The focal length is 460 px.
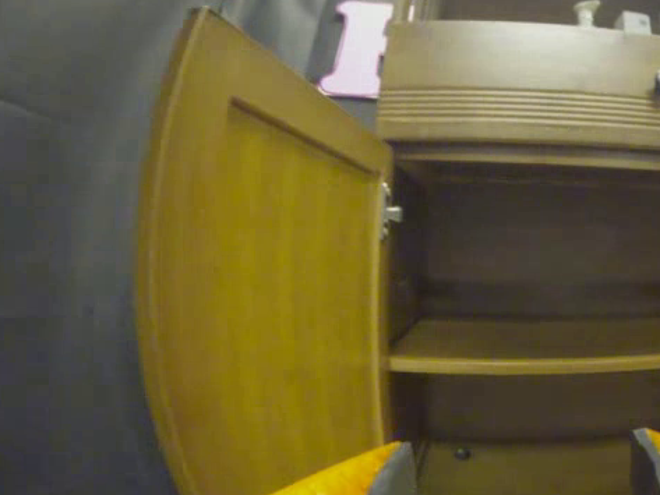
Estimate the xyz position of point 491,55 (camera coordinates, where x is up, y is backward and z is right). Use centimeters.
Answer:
(22.3, -39.2, 14.9)

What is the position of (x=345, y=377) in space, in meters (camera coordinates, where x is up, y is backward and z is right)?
(-0.114, -0.341, 0.006)

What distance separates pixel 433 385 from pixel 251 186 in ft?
2.072

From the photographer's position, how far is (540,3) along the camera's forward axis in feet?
2.327

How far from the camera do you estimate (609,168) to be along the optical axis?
35.3 centimetres

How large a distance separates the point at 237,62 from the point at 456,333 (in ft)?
1.527

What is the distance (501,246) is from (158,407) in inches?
25.90

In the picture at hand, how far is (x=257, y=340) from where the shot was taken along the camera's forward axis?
0.763 ft

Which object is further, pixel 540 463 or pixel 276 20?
pixel 276 20

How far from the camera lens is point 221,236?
0.206 m

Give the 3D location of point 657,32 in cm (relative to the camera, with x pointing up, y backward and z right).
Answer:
(51.8, -62.9, 62.5)

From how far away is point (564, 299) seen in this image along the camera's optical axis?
0.672 m

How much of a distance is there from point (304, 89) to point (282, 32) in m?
1.108

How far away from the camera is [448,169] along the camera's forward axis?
1.571 feet

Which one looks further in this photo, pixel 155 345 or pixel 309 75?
pixel 309 75

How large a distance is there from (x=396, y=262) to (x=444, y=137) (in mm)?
175

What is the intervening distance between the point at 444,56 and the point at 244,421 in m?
0.407

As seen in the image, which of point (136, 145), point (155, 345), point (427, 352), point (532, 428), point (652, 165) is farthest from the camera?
point (136, 145)

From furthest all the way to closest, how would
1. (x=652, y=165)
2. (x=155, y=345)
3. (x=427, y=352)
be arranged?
1. (x=427, y=352)
2. (x=652, y=165)
3. (x=155, y=345)

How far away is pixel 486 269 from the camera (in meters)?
0.714

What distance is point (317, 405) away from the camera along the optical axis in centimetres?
29.2

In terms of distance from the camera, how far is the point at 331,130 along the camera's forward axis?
0.304 meters

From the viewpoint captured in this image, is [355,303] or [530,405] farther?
[530,405]
